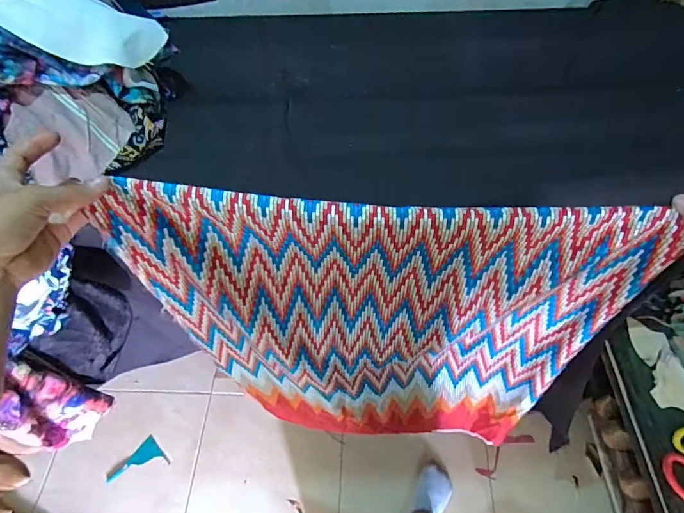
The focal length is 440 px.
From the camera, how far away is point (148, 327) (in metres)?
1.11

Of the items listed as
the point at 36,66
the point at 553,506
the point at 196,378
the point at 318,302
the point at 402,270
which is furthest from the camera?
the point at 196,378

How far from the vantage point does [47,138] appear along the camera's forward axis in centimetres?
36.9

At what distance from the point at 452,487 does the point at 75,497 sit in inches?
39.58

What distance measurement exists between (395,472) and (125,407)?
811 mm

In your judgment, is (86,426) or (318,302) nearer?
(318,302)

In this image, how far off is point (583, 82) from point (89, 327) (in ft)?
2.95

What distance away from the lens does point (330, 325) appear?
50.0 cm

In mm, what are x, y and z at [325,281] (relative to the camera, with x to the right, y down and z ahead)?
(-17, 26, 455)

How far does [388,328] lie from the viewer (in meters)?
0.49

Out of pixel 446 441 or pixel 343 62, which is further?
pixel 446 441

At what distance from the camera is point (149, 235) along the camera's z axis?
391 millimetres

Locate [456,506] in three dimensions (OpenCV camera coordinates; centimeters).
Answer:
(29.9, 65.2, 113.4)

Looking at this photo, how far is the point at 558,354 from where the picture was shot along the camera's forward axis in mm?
507

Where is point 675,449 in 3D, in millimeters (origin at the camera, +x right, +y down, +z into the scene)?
(484, 280, 623)

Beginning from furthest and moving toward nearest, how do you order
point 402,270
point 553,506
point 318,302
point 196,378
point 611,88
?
1. point 196,378
2. point 553,506
3. point 611,88
4. point 318,302
5. point 402,270

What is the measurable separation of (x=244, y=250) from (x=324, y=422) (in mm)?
454

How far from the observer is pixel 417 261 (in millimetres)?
406

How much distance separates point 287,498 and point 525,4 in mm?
1348

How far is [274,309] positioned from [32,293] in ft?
1.25

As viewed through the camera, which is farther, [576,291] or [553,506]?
[553,506]

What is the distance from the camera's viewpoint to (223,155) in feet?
2.04

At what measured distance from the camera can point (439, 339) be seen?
0.49m
